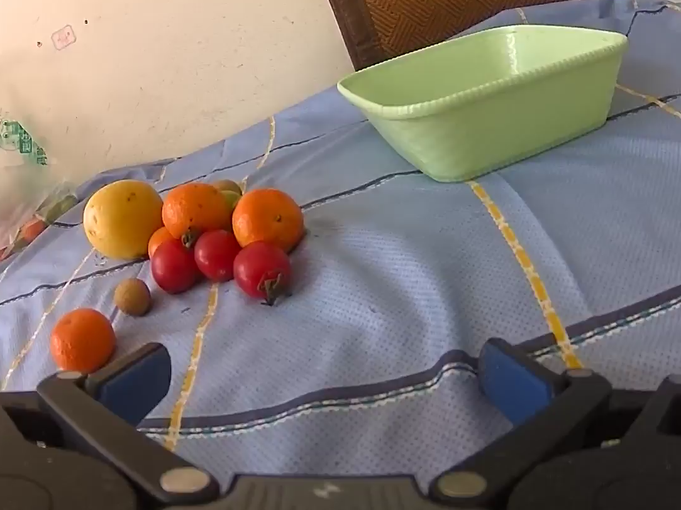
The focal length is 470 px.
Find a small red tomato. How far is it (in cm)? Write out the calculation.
Position in the image: (262, 270)
Opposite edges: (235, 257), (290, 284)
Apparent span = √((290 − 235)² + (284 − 257)²) = 61 px
Actual span ≈ 2.9 cm
Depth = focal length × actual span / apparent span = 470 × 2.9 / 61 = 22.3 cm
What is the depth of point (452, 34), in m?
0.45
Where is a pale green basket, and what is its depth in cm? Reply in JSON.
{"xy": [468, 105], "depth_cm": 20.6}
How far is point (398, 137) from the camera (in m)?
0.23
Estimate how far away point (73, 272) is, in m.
0.35
